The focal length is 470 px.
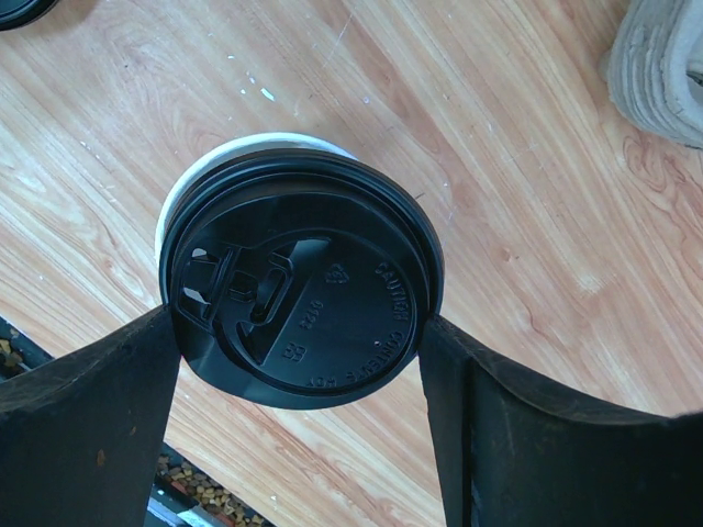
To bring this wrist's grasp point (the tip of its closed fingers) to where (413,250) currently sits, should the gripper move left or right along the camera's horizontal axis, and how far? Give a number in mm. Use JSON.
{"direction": "right", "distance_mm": 34}

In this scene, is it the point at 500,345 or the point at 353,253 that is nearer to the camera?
the point at 353,253

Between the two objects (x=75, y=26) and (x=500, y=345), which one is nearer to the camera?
(x=75, y=26)

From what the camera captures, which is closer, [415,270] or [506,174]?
[415,270]

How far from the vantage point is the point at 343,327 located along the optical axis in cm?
14.2

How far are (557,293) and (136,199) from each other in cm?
27.5

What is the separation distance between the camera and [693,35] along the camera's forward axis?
199 mm

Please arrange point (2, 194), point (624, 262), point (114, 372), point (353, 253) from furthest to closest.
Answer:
point (624, 262) → point (2, 194) → point (353, 253) → point (114, 372)

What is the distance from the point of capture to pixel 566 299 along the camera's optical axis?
33.0 cm

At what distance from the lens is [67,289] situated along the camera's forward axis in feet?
0.897

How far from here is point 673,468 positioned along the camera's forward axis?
47 millimetres

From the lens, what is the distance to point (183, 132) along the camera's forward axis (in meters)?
0.253

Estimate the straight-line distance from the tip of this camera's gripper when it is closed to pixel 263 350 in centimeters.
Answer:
1.5

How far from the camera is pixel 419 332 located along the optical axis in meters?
0.145

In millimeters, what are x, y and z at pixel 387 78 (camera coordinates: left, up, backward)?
(-19, 102, -260)

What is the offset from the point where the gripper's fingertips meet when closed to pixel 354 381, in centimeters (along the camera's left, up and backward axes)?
(-1.7, -2.0, -0.1)

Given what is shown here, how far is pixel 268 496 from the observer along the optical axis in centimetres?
35.4

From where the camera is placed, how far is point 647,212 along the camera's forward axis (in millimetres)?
316

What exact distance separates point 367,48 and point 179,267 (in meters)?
0.177

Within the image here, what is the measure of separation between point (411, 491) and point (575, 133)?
0.929 feet

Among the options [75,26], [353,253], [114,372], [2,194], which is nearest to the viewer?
[114,372]

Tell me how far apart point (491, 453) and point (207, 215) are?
0.092 metres

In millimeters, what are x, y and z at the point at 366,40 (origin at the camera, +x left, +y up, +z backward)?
(-8, 119, -251)

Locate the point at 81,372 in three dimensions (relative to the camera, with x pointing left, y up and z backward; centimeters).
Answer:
(5.2, -2.1, -8.8)

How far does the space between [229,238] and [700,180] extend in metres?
0.318

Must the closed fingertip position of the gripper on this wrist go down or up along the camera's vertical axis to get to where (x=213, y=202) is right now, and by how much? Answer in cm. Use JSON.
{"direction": "up", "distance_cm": 3.4}

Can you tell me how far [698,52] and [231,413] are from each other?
33.8cm
